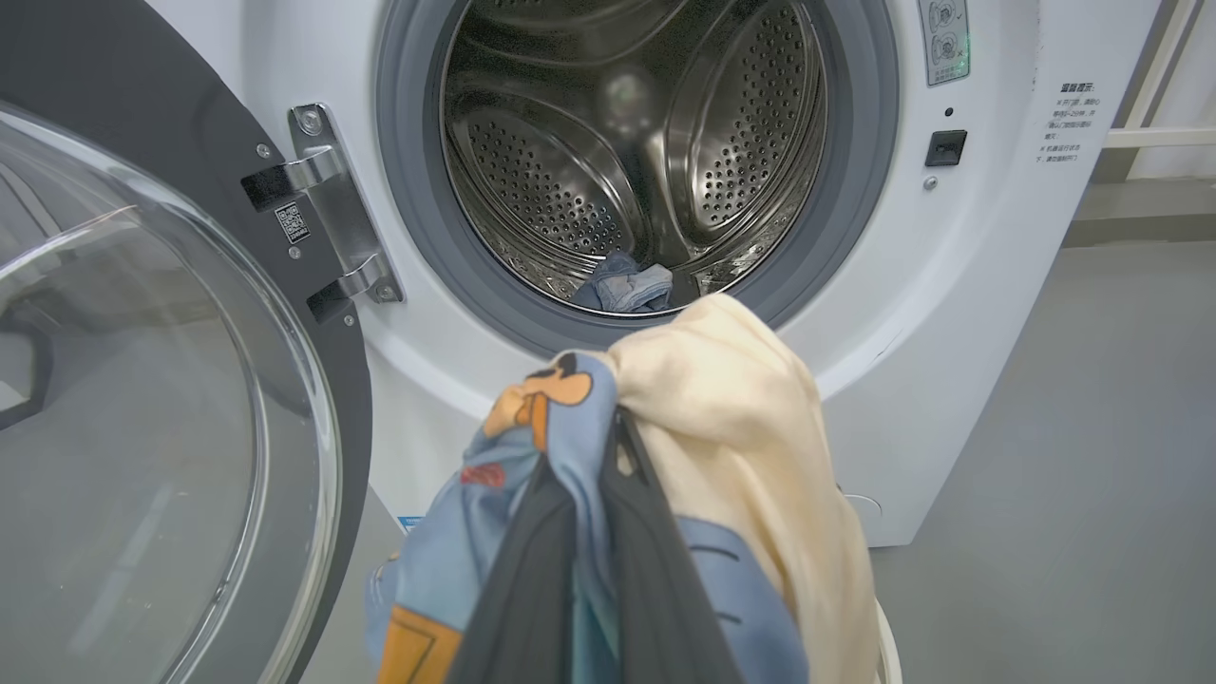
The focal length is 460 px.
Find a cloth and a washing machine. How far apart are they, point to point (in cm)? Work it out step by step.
Cloth: pixel (622, 291), depth: about 48.7 cm
Washing machine: pixel (327, 186), depth: about 27.5 cm
Offset in the image plane: about 19.2 cm
Depth offset = 48.7 - 27.5 = 21.2 cm
Total distance = sqrt(offset in the image plane^2 + depth offset^2) = sqrt(19.2^2 + 21.2^2) = 28.6 cm
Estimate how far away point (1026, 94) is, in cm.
24.2
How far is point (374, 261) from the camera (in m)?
0.314
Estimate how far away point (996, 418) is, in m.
0.648
